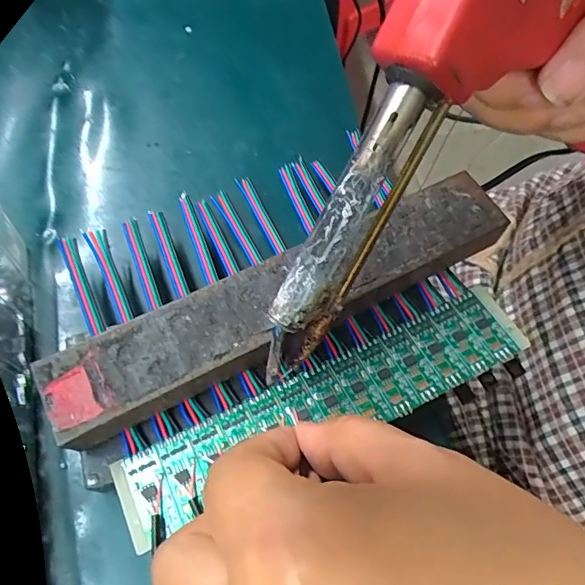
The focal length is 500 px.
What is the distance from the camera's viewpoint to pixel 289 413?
188 mm

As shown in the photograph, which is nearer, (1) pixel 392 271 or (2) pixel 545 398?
(1) pixel 392 271

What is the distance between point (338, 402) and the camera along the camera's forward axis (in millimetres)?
190

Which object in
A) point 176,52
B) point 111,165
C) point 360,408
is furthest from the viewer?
point 176,52

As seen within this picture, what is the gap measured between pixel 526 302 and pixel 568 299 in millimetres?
27

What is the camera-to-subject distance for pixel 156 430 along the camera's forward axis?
0.18 meters

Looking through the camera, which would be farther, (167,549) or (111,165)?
(111,165)

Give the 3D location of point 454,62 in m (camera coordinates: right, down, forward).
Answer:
(0.045, -0.064, 0.139)

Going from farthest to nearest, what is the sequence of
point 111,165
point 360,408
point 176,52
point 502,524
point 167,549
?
point 176,52, point 111,165, point 360,408, point 167,549, point 502,524

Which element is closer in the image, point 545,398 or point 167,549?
point 167,549

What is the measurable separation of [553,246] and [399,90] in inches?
6.69

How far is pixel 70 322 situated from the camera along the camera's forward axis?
215 millimetres

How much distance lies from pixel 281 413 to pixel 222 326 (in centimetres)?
4.0

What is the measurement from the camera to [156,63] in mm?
281

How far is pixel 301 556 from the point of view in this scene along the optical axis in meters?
0.09

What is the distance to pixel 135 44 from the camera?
0.954 ft

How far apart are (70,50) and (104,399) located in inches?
8.50

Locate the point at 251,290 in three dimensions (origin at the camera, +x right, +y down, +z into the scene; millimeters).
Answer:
(-16, -1, 189)

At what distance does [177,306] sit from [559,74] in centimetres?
15.5

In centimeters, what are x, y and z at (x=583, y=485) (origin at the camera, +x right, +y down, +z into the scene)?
(13.8, 9.1, 23.6)

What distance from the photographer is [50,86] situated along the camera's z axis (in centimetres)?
27.0

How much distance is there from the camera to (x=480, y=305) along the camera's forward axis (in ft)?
0.69

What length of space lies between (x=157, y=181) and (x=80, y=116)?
5.8 cm
